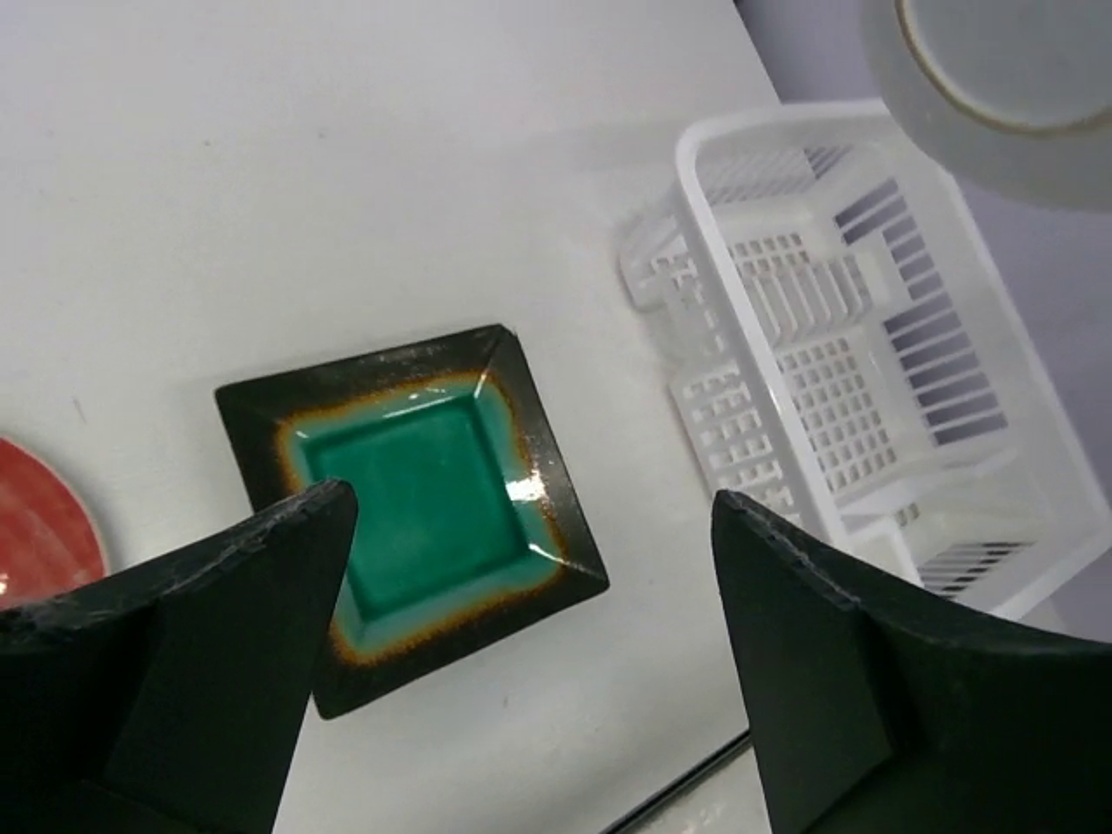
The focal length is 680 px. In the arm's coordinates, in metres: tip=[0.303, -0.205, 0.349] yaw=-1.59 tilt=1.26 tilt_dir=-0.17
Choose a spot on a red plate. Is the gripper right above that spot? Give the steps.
Red plate: pixel (52, 555)
Where the gripper would land: (322, 607)
Gap right in the image ≈ -0.145 m
Gap up in the image ≈ 0.018 m
Image right, in the arm's axes = (cos(yaw), sin(yaw)) = (cos(-1.59), sin(-1.59)) = (-0.019, -1.000)
Image up, in the arm's axes = (-sin(yaw), cos(yaw)) = (1.000, -0.019)
Move = gap right × image right + gap up × image up = -0.145 × (-0.019, -1.000) + 0.018 × (1.000, -0.019) = (0.021, 0.145) m
Goal = tip + move = (0.303, -0.205) + (0.021, 0.145) = (0.324, -0.060) m
Length of the move = √(0.021² + 0.145²) = 0.147 m
Lined up (within 0.02 m)? 0.147 ≥ 0.02, so no
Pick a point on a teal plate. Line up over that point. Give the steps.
Teal plate: pixel (473, 548)
Where the gripper would land: (322, 607)
Gap right in the image ≈ 0.090 m
Gap up in the image ≈ 0.042 m
Image right, in the arm's axes = (cos(yaw), sin(yaw)) = (cos(-1.59), sin(-1.59)) = (-0.019, -1.000)
Image up, in the arm's axes = (-sin(yaw), cos(yaw)) = (1.000, -0.019)
Move = gap right × image right + gap up × image up = 0.090 × (-0.019, -1.000) + 0.042 × (1.000, -0.019) = (0.040, -0.091) m
Goal = tip + move = (0.303, -0.205) + (0.040, -0.091) = (0.343, -0.296) m
Length of the move = √(0.040² + (-0.091)²) = 0.099 m
Already lined up (within 0.02 m)? 0.099 ≥ 0.02, so no
